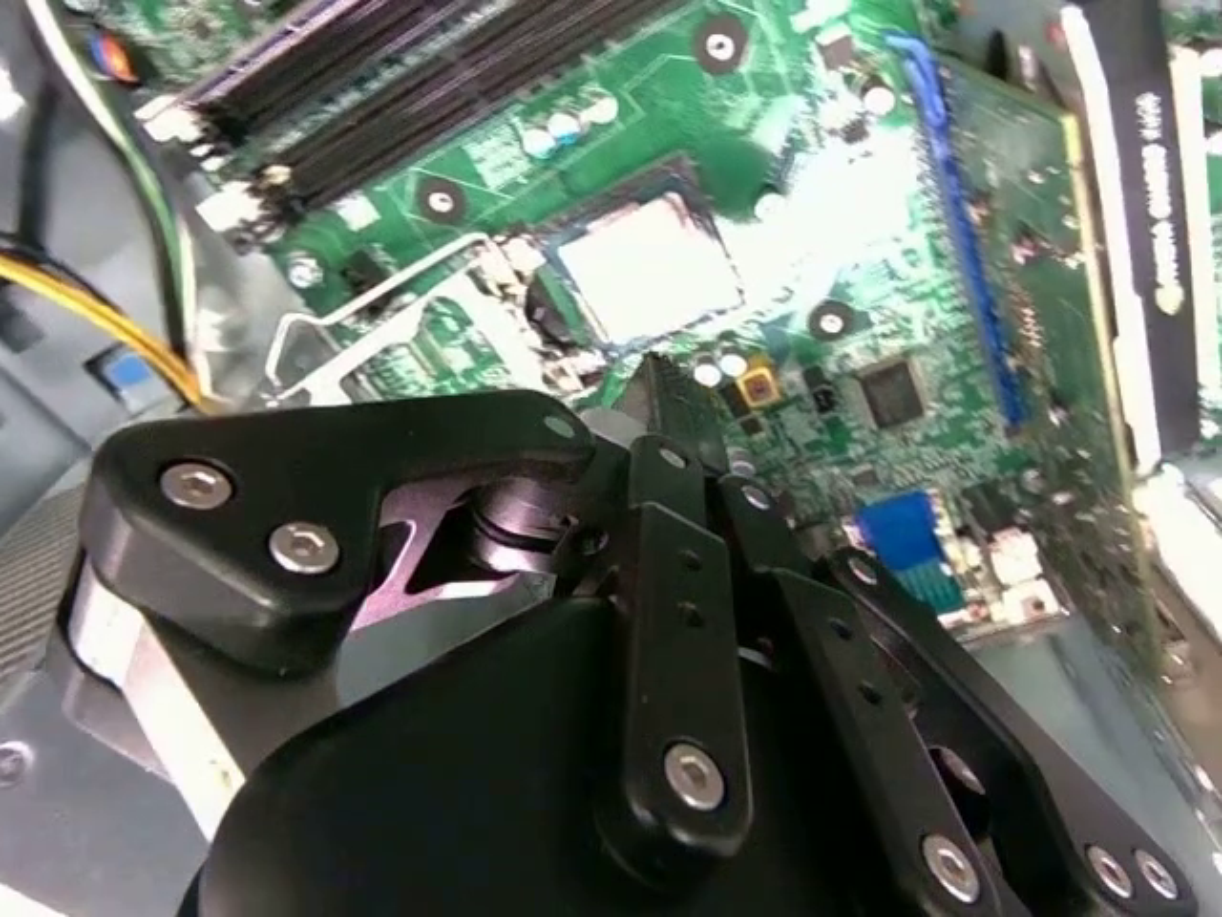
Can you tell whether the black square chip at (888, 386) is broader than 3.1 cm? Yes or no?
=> no
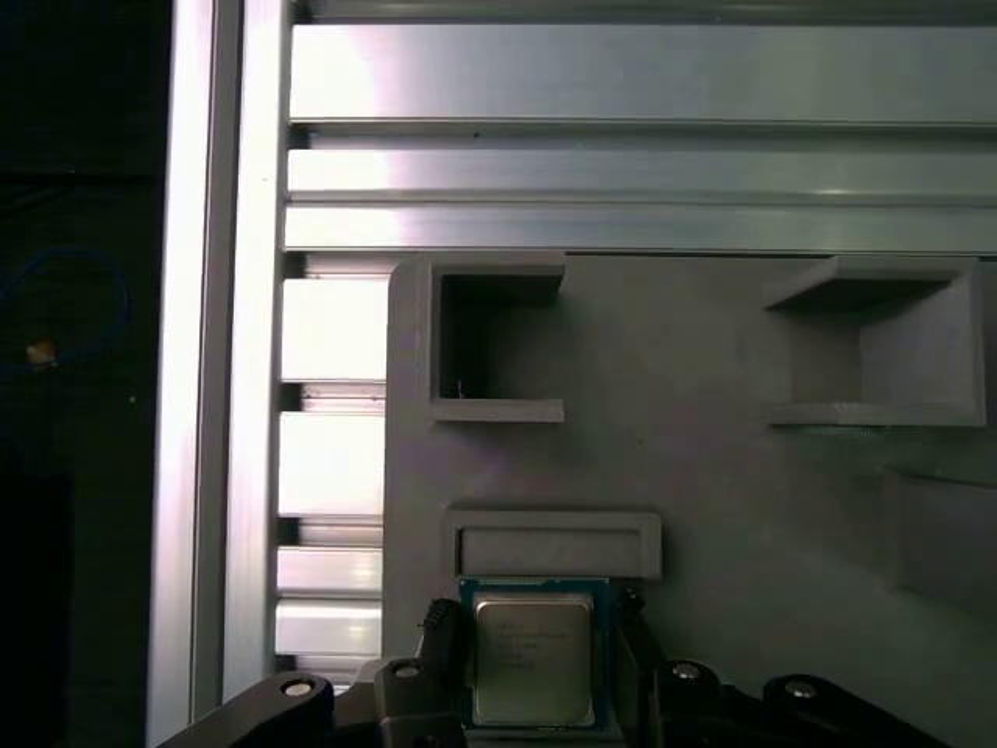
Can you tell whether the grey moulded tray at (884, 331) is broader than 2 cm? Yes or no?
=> yes
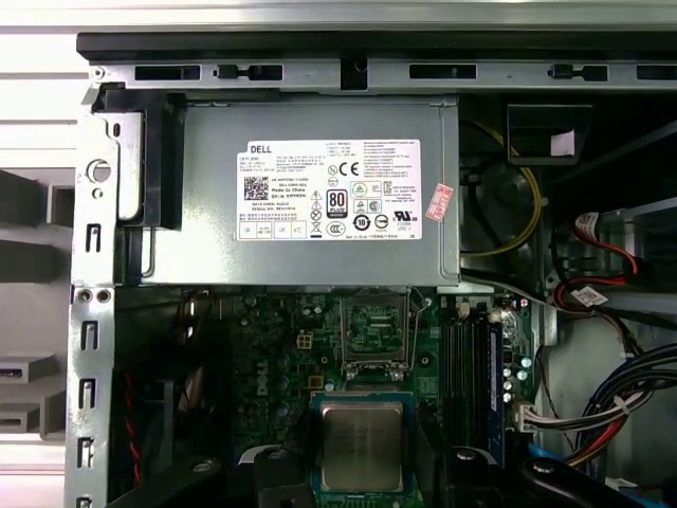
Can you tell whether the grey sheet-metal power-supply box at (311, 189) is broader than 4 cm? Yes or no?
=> yes
